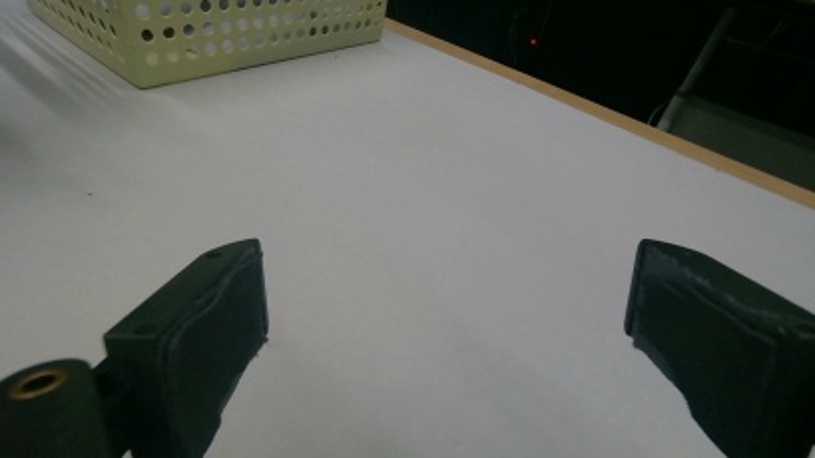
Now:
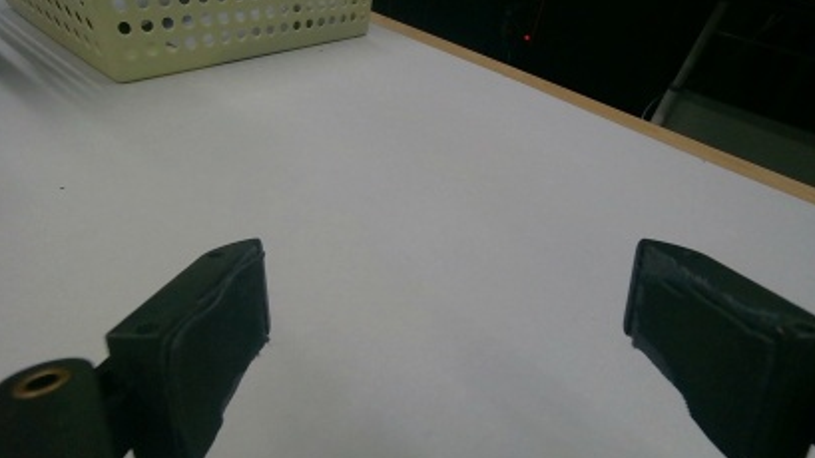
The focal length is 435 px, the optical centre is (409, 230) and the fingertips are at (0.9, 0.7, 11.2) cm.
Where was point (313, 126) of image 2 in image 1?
[331, 133]
